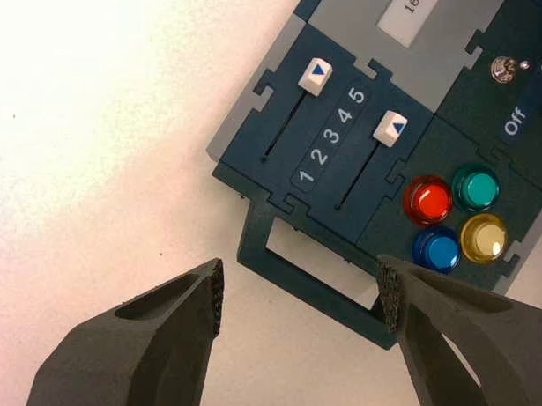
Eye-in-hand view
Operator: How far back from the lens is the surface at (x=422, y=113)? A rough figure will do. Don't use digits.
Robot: twenty-four centimetres
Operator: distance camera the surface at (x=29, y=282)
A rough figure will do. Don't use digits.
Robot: thirty centimetres
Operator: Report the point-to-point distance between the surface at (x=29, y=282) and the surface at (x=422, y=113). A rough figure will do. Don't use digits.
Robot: thirty-two centimetres
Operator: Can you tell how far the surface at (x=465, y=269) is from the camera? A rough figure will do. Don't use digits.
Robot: twenty-five centimetres
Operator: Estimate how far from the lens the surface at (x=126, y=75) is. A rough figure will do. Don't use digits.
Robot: thirty centimetres
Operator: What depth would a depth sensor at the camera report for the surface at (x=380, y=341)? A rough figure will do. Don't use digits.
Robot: twenty-five centimetres
